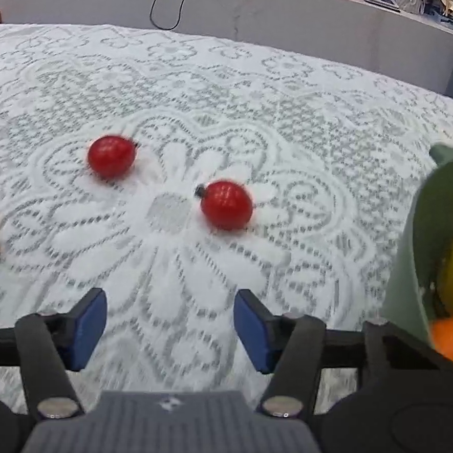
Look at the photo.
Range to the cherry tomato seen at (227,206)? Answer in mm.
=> roughly 222 mm
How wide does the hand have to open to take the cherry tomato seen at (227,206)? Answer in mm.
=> roughly 29 mm
